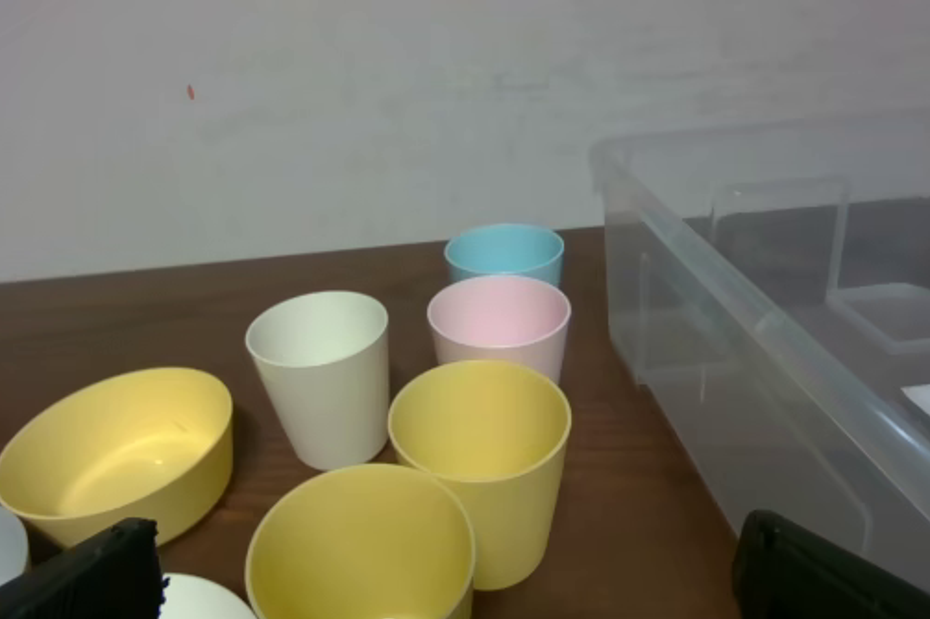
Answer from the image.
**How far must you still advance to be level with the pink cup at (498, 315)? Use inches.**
Approx. 10.0 inches

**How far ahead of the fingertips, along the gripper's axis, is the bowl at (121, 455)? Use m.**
Approx. 0.227 metres

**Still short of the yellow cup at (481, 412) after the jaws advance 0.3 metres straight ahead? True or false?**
False

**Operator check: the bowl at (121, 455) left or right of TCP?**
Left

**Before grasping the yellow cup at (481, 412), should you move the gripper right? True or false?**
True

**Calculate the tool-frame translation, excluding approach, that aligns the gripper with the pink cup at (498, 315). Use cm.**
Right by 3.7 centimetres / down by 7.4 centimetres

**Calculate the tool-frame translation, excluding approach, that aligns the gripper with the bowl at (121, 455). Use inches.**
Left by 7.7 inches / down by 6.2 inches

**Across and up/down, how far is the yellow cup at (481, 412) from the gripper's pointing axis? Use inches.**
Right by 0.9 inches / down by 3.6 inches

